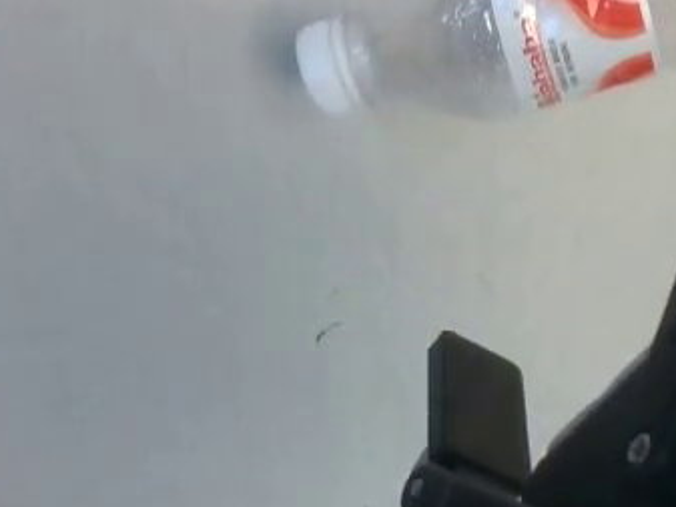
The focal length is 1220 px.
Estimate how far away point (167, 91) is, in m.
0.479
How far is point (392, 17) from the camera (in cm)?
44.7
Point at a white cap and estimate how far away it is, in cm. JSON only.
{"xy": [321, 41], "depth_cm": 42.6}
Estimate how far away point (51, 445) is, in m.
0.613
